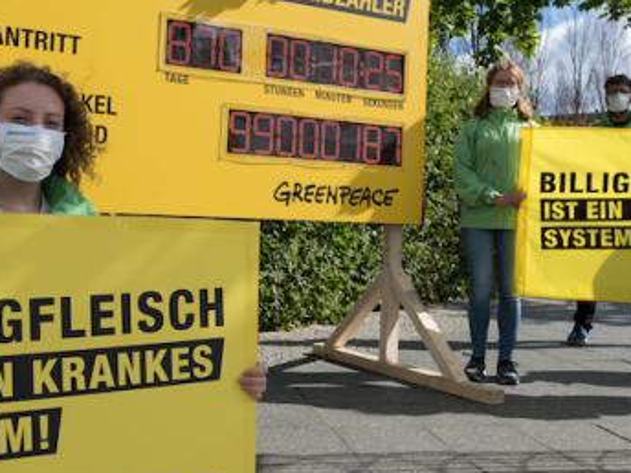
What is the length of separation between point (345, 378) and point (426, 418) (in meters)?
1.02

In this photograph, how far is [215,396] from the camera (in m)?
2.22

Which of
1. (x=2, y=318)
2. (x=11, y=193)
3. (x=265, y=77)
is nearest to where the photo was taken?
(x=2, y=318)

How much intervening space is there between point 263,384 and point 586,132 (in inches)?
157

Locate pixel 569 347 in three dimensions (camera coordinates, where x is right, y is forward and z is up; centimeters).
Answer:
(215, 721, -94)

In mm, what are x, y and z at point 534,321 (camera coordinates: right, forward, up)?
(2255, 8703, -878)

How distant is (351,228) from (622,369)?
3.13 m

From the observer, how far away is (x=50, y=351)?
2.01 m

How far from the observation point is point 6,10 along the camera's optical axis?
4.01 meters

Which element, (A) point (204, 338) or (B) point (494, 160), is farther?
(B) point (494, 160)

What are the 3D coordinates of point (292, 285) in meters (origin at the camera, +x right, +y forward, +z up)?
(-0.22, 7.69, -0.46)

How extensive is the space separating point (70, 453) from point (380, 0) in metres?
4.10

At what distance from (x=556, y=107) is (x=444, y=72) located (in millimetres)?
33197

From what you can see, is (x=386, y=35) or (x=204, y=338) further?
(x=386, y=35)

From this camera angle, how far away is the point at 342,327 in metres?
6.08

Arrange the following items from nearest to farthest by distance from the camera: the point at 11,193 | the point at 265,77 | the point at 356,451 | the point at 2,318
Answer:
the point at 2,318, the point at 11,193, the point at 356,451, the point at 265,77

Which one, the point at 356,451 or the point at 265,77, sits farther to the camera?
the point at 265,77

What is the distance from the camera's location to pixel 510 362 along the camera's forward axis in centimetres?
553

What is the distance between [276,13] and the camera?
495 centimetres

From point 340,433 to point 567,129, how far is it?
264 centimetres

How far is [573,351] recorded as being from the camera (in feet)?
23.1

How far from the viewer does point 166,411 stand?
2133 millimetres

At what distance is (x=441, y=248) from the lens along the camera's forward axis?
10.2 metres
